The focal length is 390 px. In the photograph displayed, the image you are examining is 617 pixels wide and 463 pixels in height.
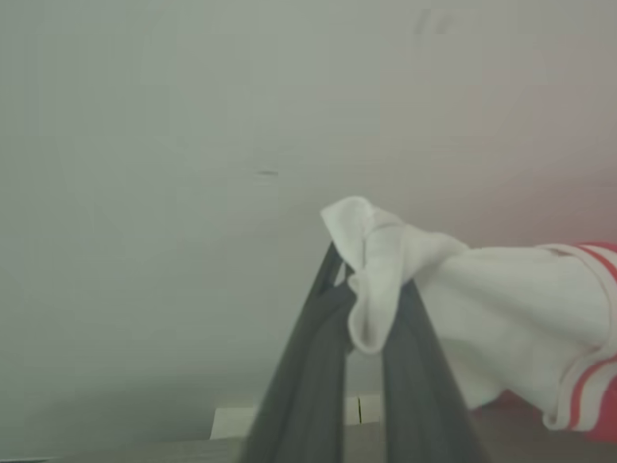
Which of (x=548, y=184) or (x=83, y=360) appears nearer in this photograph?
(x=548, y=184)

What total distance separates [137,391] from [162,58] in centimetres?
40.2

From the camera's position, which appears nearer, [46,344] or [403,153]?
[403,153]

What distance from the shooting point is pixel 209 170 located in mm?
289

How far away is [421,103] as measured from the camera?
0.233 metres

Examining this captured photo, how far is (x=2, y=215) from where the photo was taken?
0.344 meters

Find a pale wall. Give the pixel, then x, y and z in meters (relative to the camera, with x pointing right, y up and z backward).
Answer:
(189, 92), at (-0.074, 0.087, -0.253)

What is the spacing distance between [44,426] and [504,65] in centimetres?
65.9

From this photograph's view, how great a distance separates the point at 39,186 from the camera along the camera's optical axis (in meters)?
0.319

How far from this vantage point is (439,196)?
0.904 ft

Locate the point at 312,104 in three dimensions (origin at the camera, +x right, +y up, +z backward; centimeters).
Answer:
(0.2, 8.1, -24.5)

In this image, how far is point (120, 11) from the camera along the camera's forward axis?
22.7cm

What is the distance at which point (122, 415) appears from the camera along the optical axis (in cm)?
53.2

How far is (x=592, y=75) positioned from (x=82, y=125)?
0.332 m

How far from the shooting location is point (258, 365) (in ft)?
1.462

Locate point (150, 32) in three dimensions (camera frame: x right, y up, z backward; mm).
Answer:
(-91, 115, -232)

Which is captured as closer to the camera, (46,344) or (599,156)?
(599,156)

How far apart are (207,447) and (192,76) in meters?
0.268
